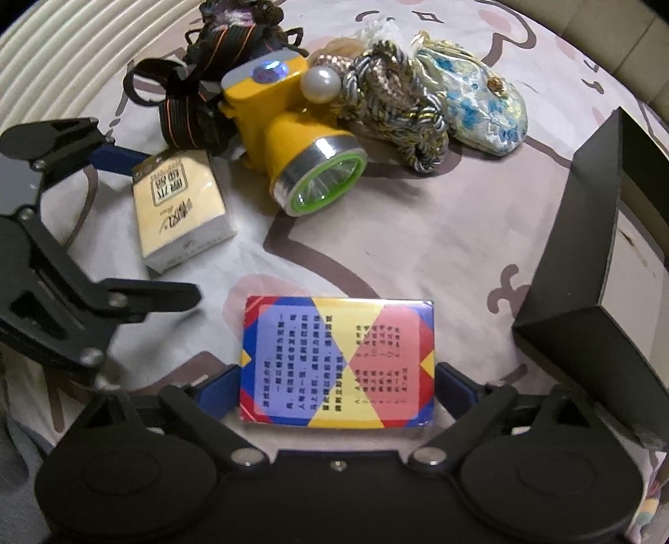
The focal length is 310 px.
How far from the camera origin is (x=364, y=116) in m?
0.129

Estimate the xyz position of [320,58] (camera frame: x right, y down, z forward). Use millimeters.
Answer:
(-10, -107, 115)

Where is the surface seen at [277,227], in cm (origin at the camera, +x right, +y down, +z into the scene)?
(-3.6, -3.4, 16.8)

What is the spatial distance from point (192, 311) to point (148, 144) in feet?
0.482

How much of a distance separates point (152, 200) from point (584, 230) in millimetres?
232

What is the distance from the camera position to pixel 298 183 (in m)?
0.126

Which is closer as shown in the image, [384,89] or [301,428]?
[384,89]

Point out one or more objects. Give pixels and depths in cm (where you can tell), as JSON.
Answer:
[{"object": "pearl-tipped braided cord", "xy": [389, 84]}, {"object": "colourful card box", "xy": [335, 364], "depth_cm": 12.2}, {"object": "yellow headlamp", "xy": [301, 142], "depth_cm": 12.4}, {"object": "open black box", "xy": [586, 260], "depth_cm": 10.9}, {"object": "blue-flowered brocade pouch", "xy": [481, 109], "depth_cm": 16.1}]

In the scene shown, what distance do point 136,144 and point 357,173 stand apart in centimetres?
19.0

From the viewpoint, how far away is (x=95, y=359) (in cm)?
8.2

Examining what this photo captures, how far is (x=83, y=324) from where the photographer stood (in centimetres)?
8.2

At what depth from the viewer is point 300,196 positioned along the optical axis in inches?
5.57

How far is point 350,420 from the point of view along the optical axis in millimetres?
117

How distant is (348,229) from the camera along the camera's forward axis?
0.552 feet

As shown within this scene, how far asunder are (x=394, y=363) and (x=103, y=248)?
20.0 cm

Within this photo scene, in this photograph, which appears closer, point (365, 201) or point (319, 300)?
point (319, 300)

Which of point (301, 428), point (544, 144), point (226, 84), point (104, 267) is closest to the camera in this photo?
point (226, 84)

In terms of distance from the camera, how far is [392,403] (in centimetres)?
11.8
